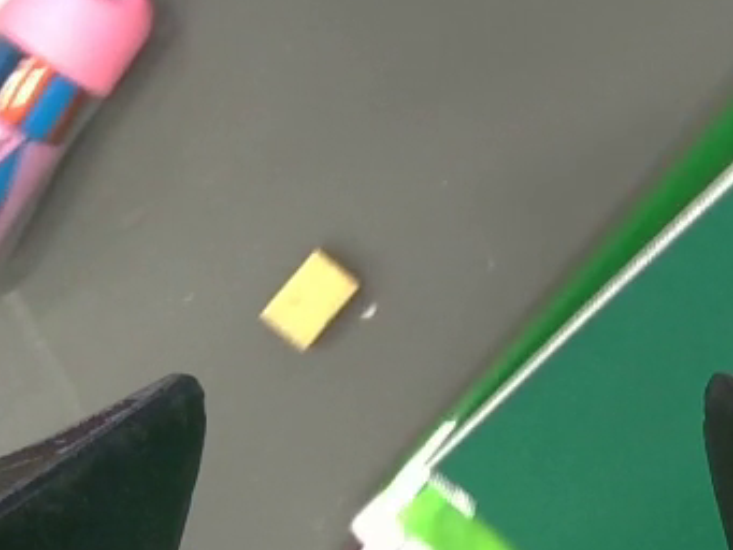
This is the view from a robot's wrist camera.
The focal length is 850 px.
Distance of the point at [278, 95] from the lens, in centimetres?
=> 32.9
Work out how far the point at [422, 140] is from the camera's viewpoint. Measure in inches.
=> 13.0
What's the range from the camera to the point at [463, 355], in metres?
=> 0.336
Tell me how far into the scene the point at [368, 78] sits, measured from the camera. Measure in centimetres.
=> 32.8
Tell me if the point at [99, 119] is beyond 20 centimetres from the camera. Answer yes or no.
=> yes
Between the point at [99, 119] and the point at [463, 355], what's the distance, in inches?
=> 6.5
